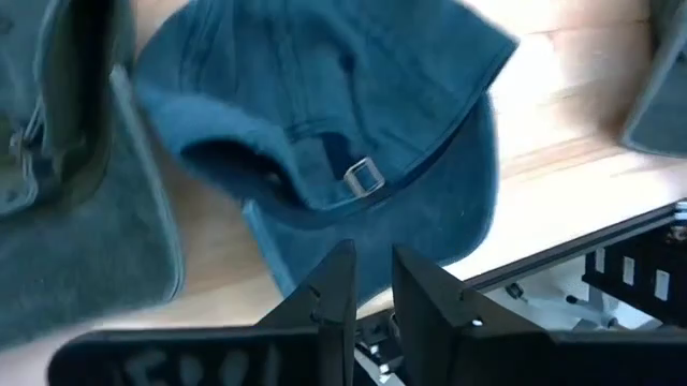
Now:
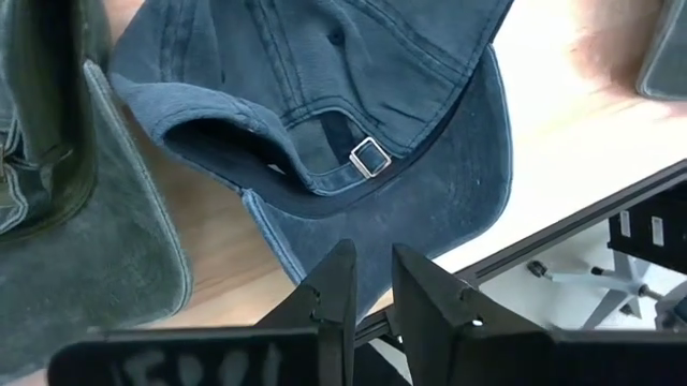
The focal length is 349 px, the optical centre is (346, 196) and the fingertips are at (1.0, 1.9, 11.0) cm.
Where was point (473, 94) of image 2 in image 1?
[467, 132]
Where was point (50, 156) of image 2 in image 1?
[66, 146]
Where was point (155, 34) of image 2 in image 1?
[178, 45]
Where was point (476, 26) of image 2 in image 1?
[476, 70]
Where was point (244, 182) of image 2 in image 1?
[245, 194]
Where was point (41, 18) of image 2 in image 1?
[78, 24]
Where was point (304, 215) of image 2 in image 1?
[296, 227]
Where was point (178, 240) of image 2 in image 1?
[177, 238]
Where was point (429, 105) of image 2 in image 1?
[425, 137]
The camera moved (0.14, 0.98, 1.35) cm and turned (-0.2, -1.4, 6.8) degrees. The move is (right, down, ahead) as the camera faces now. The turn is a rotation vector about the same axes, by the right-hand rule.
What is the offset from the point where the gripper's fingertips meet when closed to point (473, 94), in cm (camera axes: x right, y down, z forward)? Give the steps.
Same point in image 1: (467, 132)
Lens distortion: small
With the camera's turn undone = (467, 132) rotated by (0.2, 1.4, -6.8) degrees = (468, 116)
Parallax in y = 116 − 94 = 22 px
Pixels from centre = 116 − 196 = -80 px
Depth = (focal length × move down − pixels from centre × move ahead) / parallax = (349 × 0.98 − (-80) × 1.35) / 22 = (342.02 − (-108)) / 22 = 450.02 / 22 = 20.5 cm
Right of the camera = (x − centre x) × depth / focal length = (473 − 346) × 20.5 / 349 = 7.5 cm
Down from the camera = (y − centre y) × depth / focal length = (94 − 196) × 20.5 / 349 = -6.0 cm
From the fingertips = (right, down, depth) − fingertips = (7.5, -6.0, 20.5) − (1.0, 1.9, 11.0) = (6.5, -7.9, 9.5) cm
Between the fingers? no
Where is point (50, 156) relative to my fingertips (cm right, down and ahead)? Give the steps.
Same point in image 1: (66, 146)
Lens distortion: small
With the camera's turn undone = (66, 146) rotated by (0.2, 1.4, -6.8) degrees = (76, 178)
Parallax in x = 76 − 50 = 26 px
Pixels from centre = 76 − 346 = -270 px
Depth = (focal length × move right − pixels from centre × move ahead) / parallax = (349 × 0.14 − (-270) × 1.35) / 26 = (48.86 − (-364.5)) / 26 = 413.36 / 26 = 15.9 cm
Right of the camera ≈ -13.7 cm
Down from the camera ≈ -1.9 cm
From the fingertips = (right, down, depth) − fingertips = (-13.7, -1.9, 15.9) − (1.0, 1.9, 11.0) = (-14.7, -3.8, 4.9) cm
Between the fingers? no
